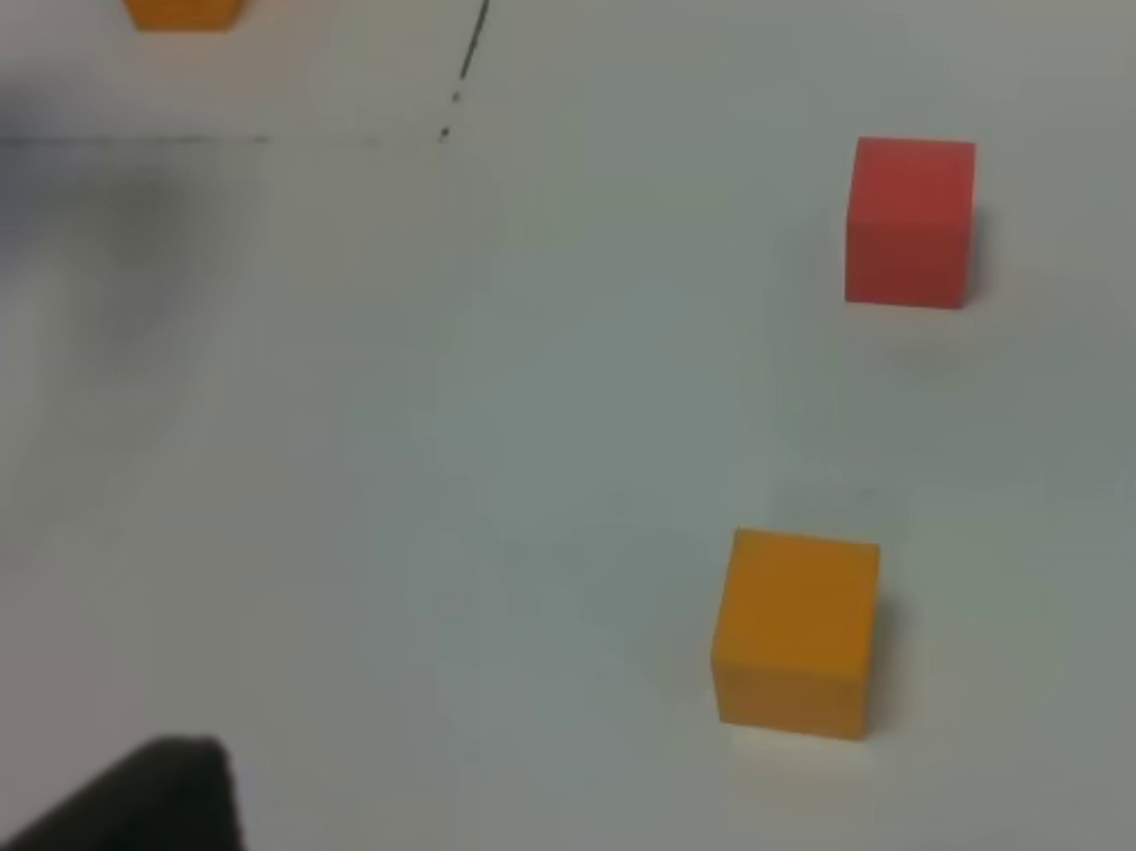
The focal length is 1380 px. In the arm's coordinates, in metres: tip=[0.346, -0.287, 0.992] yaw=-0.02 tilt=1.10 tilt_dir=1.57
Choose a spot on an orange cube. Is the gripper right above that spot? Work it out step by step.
Orange cube: pixel (795, 631)
Where the gripper would land: below the picture
Gap right in the picture ≈ 0.015 m
Gap up in the picture ≈ 0.136 m
Picture right, in the arm's axes = (cos(yaw), sin(yaw)) = (cos(-0.02), sin(-0.02)) = (1.000, -0.020)
Picture up, in the arm's axes = (-sin(yaw), cos(yaw)) = (0.020, 1.000)
Move = gap right × picture right + gap up × picture up = 0.015 × (1.000, -0.020) + 0.136 × (0.020, 1.000) = (0.018, 0.136) m
New position = tip + move = (0.346, -0.287) + (0.018, 0.136) = (0.364, -0.151) m
Distance to move = √(0.018² + 0.136²) = 0.137 m
Lined up (within 0.02 m)? 0.137 ≥ 0.02, so no
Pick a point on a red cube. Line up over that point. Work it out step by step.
Red cube: pixel (911, 224)
Where the gripper would land: below the picture
Gap right in the picture ≈ 0.059 m
Gap up in the picture ≈ 0.283 m
Picture right, in the arm's axes = (cos(yaw), sin(yaw)) = (cos(-0.02), sin(-0.02)) = (1.000, -0.020)
Picture up, in the arm's axes = (-sin(yaw), cos(yaw)) = (0.020, 1.000)
Move = gap right × picture right + gap up × picture up = 0.059 × (1.000, -0.020) + 0.283 × (0.020, 1.000) = (0.065, 0.282) m
New position = tip + move = (0.346, -0.287) + (0.065, 0.282) = (0.411, -0.005) m
Distance to move = √(0.065² + 0.282²) = 0.289 m
Lined up before moving (within 0.02 m)? 0.289 ≥ 0.02, so no
